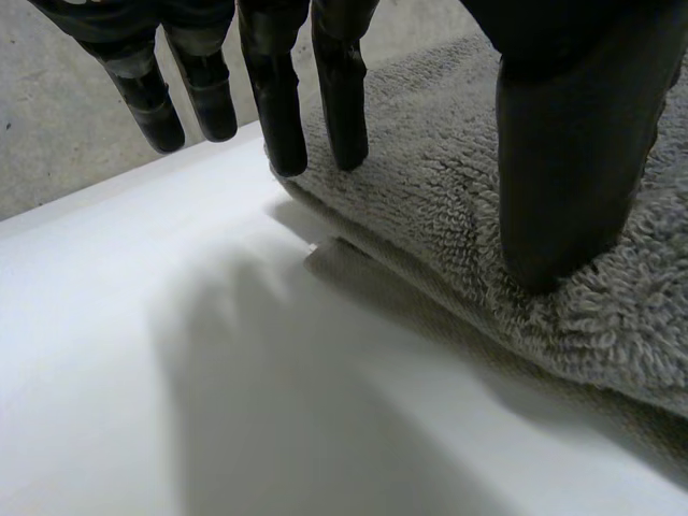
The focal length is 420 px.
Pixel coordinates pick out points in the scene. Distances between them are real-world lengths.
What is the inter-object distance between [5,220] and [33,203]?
0.124 feet

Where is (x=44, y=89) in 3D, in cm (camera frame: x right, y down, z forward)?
(-37.6, -21.5, 52.4)

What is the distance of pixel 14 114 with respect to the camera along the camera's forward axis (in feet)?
1.693

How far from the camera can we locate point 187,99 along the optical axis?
0.608 metres

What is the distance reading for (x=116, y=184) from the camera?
52.4 cm

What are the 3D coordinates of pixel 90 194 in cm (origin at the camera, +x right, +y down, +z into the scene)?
(-31.3, -8.3, 51.6)

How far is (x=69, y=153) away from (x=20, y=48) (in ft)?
0.410

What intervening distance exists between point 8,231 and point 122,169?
177 mm

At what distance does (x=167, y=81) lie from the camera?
591mm

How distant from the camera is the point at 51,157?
547 millimetres

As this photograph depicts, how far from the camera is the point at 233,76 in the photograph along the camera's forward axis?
0.635m

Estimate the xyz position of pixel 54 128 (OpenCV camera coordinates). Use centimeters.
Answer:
(-37.6, -17.2, 54.0)

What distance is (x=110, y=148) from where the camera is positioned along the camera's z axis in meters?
0.579

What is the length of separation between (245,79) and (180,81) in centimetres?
9.7

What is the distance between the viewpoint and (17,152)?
20.77 inches

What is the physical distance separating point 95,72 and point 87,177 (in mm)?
138

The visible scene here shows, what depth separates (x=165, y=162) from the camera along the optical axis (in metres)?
0.546
